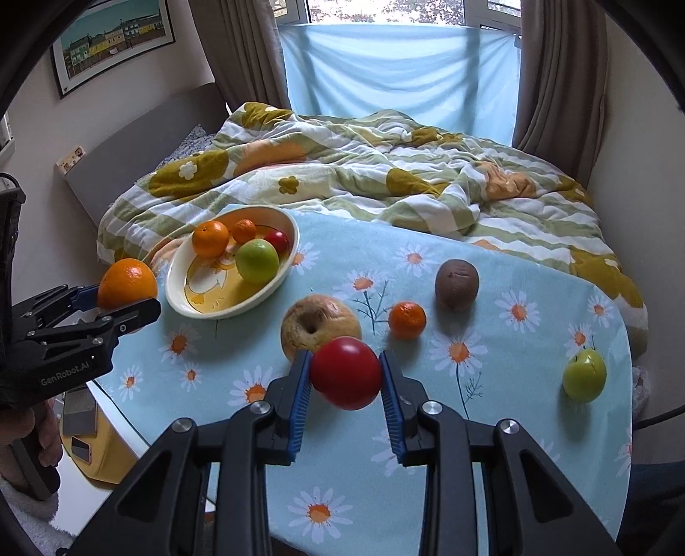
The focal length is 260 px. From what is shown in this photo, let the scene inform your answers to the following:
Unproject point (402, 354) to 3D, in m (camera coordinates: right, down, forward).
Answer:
(0.058, 0.062, 0.252)

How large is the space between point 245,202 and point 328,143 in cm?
38.1

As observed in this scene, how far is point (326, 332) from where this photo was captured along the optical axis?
0.207 meters

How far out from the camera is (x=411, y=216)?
1.767 ft

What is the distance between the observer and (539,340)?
23.5 centimetres

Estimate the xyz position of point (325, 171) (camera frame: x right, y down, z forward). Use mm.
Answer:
(-53, -369, 740)

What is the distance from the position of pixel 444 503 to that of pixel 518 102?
149.7cm

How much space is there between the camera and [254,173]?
78.2cm

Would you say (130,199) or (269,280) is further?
(130,199)

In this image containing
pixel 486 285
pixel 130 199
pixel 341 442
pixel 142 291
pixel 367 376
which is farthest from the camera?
pixel 130 199

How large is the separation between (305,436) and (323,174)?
2.362 feet

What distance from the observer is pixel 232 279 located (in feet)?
1.075

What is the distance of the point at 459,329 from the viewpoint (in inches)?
10.19

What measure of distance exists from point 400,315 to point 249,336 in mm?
168

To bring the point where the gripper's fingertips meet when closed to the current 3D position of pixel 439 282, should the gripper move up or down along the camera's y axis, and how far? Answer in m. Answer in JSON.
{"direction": "up", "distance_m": 0.048}

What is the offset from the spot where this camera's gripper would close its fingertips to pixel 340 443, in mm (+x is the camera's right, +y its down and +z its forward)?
(-3, 97, 77)

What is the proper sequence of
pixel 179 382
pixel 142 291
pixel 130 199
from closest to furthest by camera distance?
pixel 142 291, pixel 179 382, pixel 130 199

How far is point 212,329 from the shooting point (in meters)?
0.293

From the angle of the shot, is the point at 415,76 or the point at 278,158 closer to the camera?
the point at 278,158

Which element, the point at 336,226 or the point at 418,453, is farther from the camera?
the point at 336,226

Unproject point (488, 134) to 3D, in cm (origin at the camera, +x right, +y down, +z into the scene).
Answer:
(80.7, -87.7, 109.9)

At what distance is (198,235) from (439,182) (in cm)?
70.6

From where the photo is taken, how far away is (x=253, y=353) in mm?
269

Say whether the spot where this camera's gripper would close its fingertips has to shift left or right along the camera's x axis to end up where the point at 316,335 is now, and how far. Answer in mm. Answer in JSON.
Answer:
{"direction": "left", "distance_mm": 23}

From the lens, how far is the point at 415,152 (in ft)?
2.929

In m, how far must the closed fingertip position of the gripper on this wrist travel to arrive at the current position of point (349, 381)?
0.026

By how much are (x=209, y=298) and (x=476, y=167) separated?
80.8 cm
